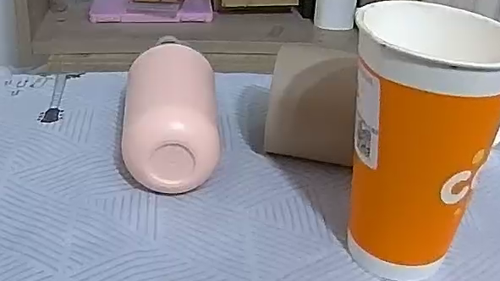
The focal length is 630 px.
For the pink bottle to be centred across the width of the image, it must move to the right.
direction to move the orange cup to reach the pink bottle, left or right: left
